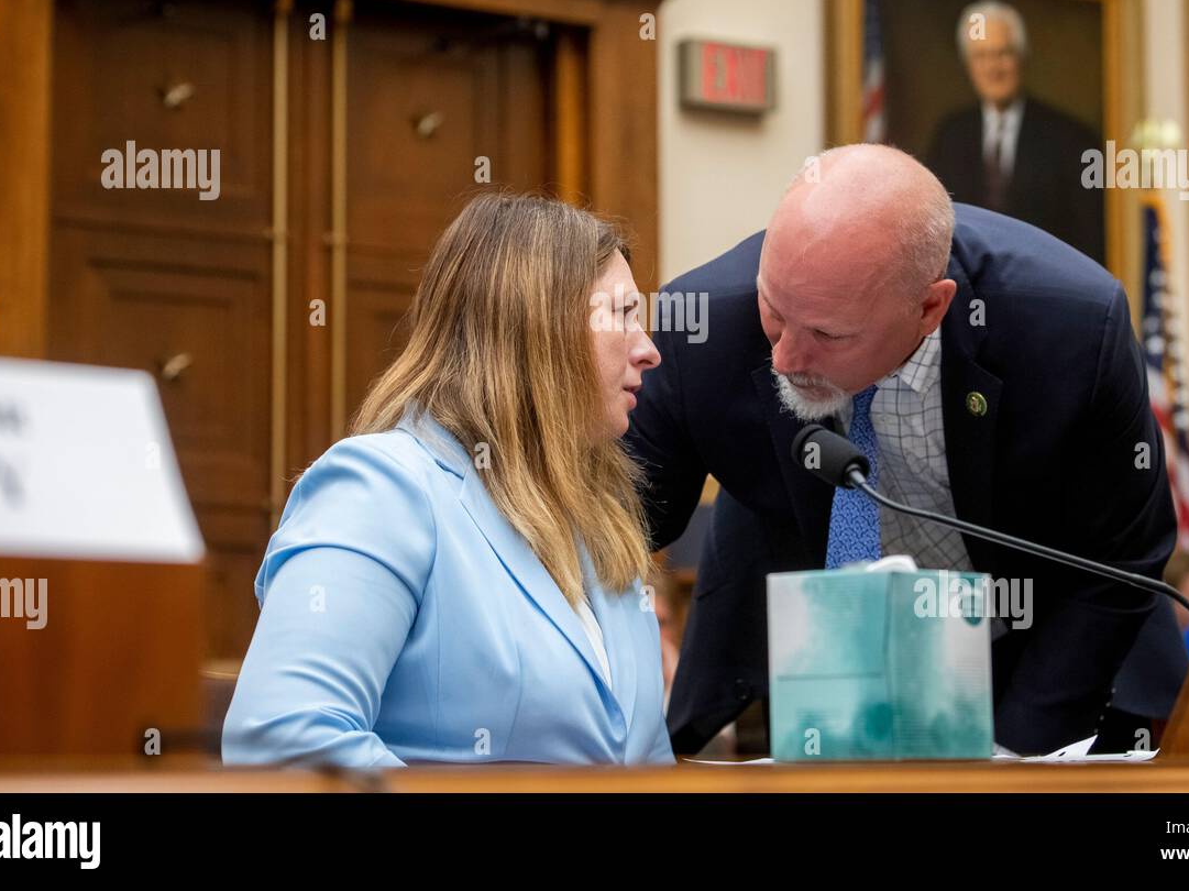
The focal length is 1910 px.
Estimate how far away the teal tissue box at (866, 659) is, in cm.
166.4
